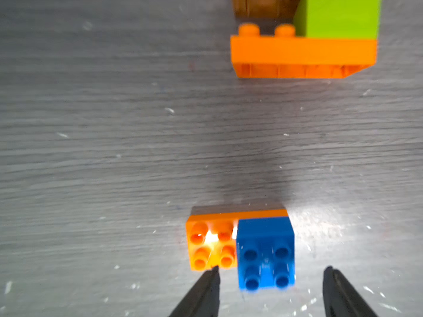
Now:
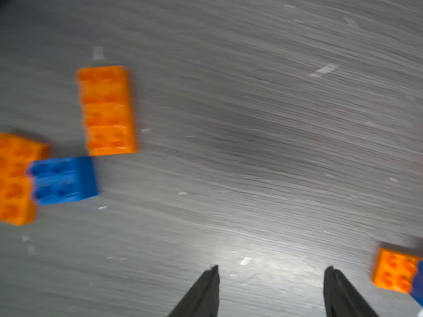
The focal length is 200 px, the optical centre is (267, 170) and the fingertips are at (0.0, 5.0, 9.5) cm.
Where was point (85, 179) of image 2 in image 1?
out of view
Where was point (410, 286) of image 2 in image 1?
[233, 260]
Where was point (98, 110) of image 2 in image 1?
out of view
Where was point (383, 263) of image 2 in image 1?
[188, 238]
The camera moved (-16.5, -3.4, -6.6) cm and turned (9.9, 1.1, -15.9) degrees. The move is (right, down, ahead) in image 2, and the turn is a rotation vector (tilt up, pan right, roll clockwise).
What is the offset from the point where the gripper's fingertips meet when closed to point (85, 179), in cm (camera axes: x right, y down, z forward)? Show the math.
Same point in image 1: out of view, so can't triangulate
Depth ≈ 15.7 cm
Right of the camera = (x − centre x) × depth / focal length = (85 − 267) × 15.7 / 200 = -14.3 cm
Down from the camera = (y − centre y) × depth / focal length = (179 − 170) × 15.7 / 200 = 0.7 cm
Offset = (right, down, depth) − fingertips = (-14.3, 0.7, 15.7) − (0.0, 5.0, 9.5) = (-14.3, -4.3, 6.2) cm
Between the fingers? no
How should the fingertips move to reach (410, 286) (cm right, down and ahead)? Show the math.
Same point in image 1: (233, 260)
Lens distortion: small
Without the rotation = (233, 260) rotated by (-9.9, -1.1, 15.9) degrees = (195, 290)
Disparity in x = 195 − 410 = -215 px
Pixels from centre = 195 − 267 = -72 px
Depth = (focal length × move right − pixels from centre × move ahead) / disparity = (200 × (-16.5) − (-72) × (-6.6)) / (-215) = (-3300 − 475.2) / (-215) = -3775.2 / (-215) = 17.6 cm
Right of the camera ≈ 12.6 cm
Down from the camera ≈ 9.7 cm
Offset = (right, down, depth) − fingertips = (12.6, 9.7, 17.6) − (0.0, 5.0, 9.5) = (12.6, 4.7, 8.1) cm
Between the fingers? no
